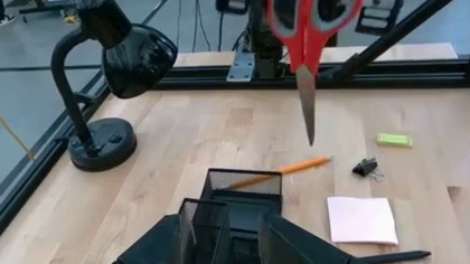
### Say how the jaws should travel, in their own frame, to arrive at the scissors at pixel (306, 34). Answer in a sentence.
The fingertips will meet the scissors at pixel (306, 34) after a gripper-frame move of 90mm right, 53mm up and 217mm forward.

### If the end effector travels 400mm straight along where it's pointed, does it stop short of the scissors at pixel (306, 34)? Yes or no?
No

